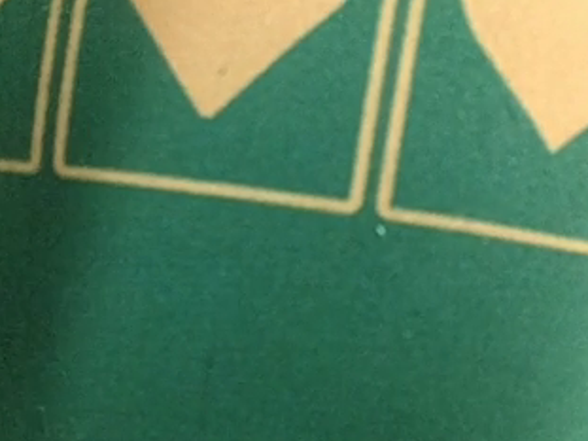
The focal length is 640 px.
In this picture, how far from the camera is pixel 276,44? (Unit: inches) 3.2 in.
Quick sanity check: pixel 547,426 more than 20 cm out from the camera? Nope.
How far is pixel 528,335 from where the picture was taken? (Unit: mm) 81 mm, roughly.
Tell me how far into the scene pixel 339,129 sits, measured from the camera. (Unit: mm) The camera is 81 mm from pixel 339,129.
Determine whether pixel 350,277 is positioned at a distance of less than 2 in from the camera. Nope.
